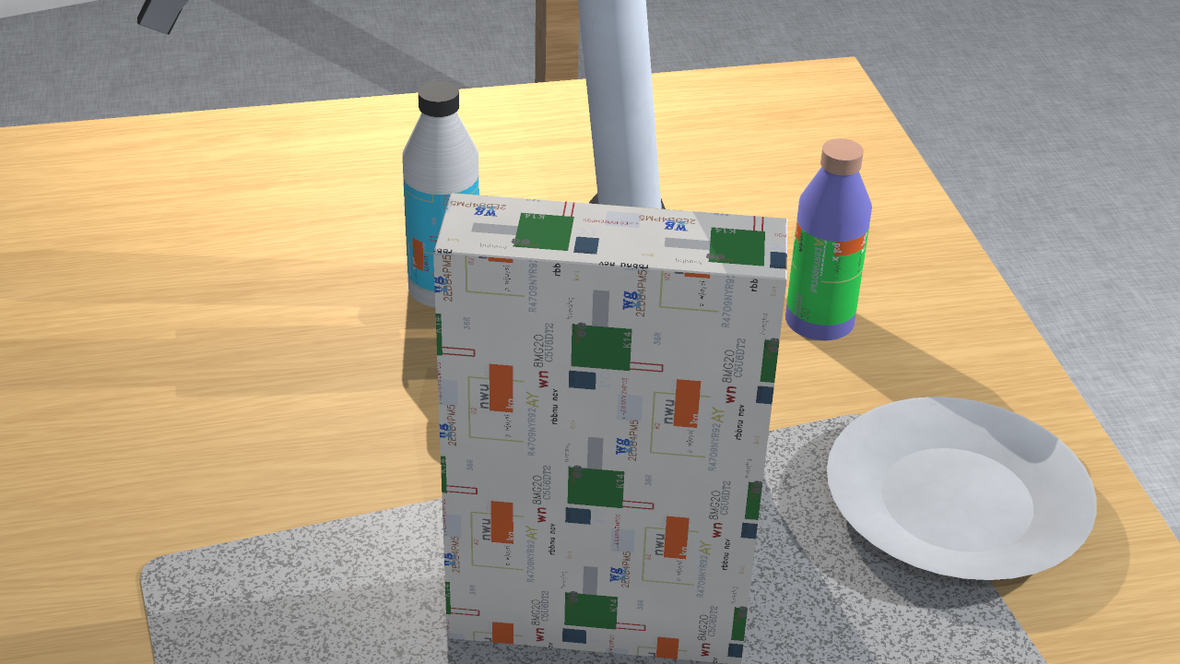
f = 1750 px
1. Tell me if the spot at pixel 985,30 is beyond 750 centimetres from the camera.
no
2. Tell me if the bottle @ 830,245 is beyond 90 centimetres from the camera.
yes
3. Tell me if the spot at pixel 890,203 is beyond 300 centimetres from the camera.
no
4. Tell me if the box @ 604,421 is beyond 62 centimetres from the camera.
yes
